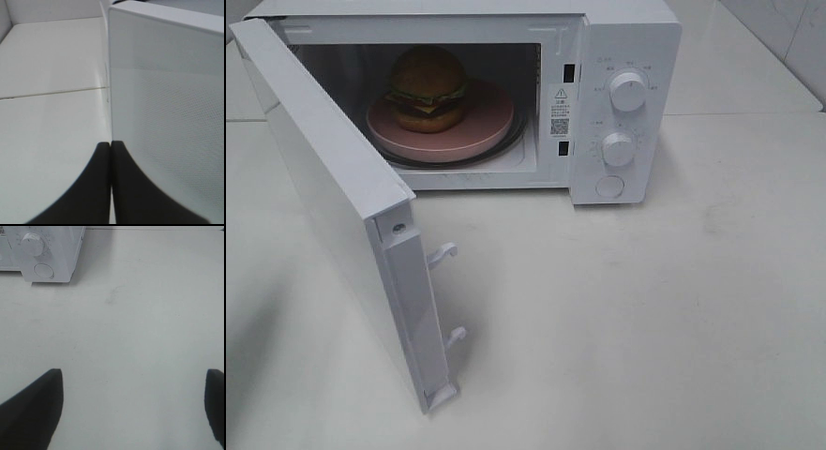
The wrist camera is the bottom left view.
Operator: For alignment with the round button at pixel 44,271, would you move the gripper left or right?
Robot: left
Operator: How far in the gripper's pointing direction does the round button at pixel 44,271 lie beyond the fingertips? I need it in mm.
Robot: 399
